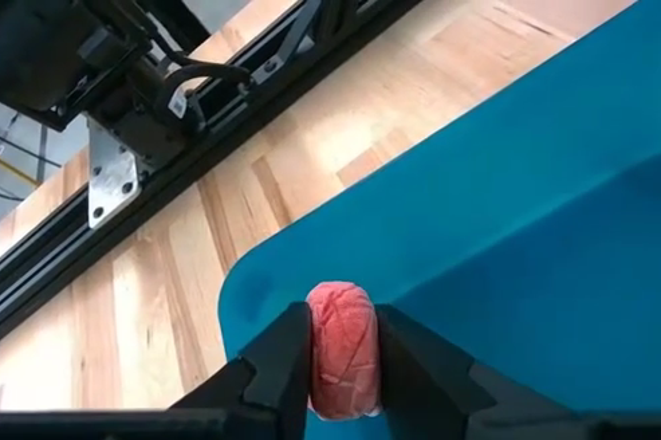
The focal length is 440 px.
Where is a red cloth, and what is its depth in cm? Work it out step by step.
Position in the image: (345, 362)
Opposite edges: (341, 281), (345, 418)
Size in pixels = sqrt((345 - 341)^2 + (418 - 281)^2) = 137 px
Actual size ≈ 3.0 cm
Depth = focal length * actual size / size in pixels = 440 * 3.0 / 137 = 9.6 cm
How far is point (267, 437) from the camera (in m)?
0.052
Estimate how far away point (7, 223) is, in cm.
47.2
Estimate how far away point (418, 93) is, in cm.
25.1
